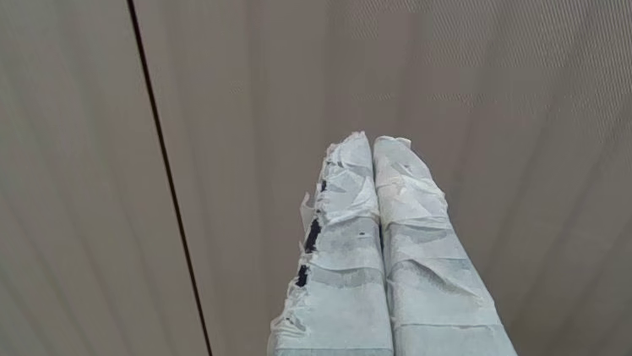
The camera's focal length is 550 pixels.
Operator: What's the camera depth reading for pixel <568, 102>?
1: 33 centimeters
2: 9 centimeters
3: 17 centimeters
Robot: 1: 33 centimeters
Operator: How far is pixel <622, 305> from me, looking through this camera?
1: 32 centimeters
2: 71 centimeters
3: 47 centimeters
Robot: 3: 47 centimeters
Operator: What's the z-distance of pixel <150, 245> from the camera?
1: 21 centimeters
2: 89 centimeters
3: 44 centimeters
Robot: 3: 44 centimeters
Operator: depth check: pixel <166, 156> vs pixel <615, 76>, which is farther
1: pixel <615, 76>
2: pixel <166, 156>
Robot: 2: pixel <166, 156>
